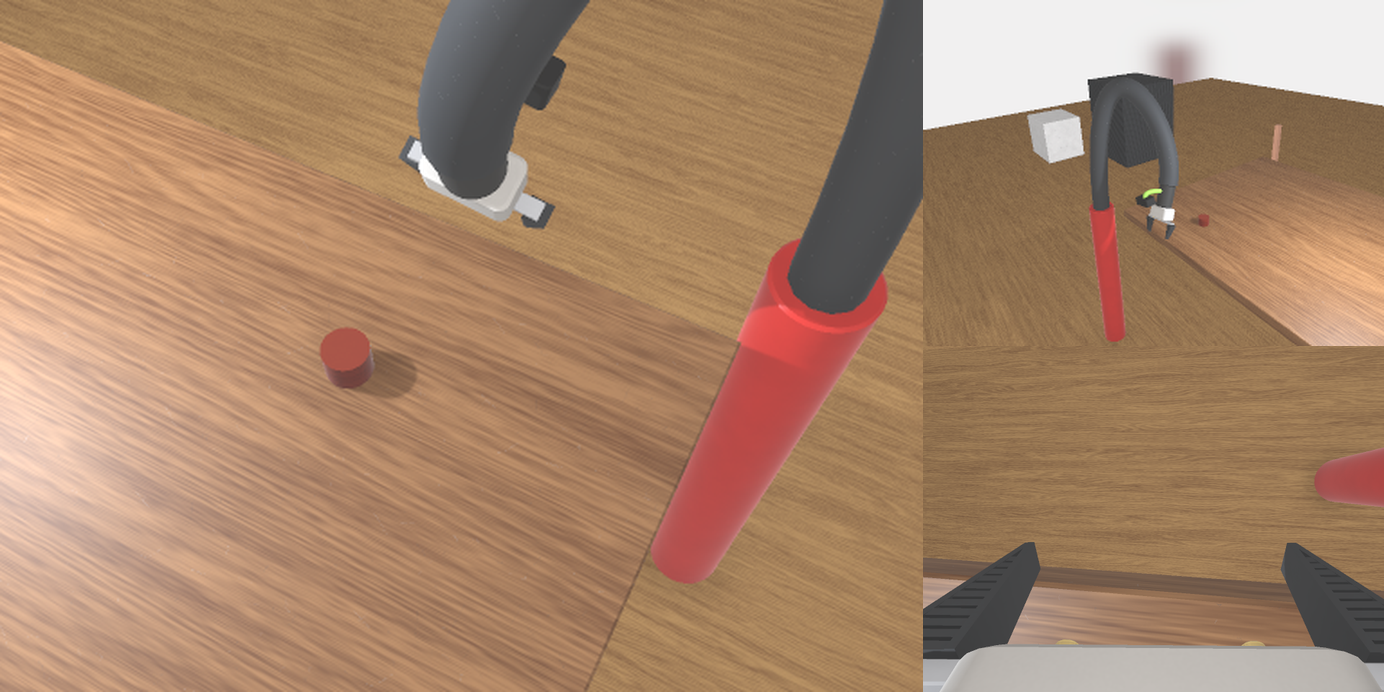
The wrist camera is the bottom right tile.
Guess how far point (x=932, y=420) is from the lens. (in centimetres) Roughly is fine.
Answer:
84
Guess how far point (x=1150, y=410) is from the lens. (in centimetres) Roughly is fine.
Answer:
73
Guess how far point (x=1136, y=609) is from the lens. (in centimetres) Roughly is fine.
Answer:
14
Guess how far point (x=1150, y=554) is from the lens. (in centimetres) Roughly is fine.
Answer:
76
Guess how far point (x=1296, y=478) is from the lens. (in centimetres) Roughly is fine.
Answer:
69
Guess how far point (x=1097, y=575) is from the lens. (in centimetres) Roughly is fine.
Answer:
16
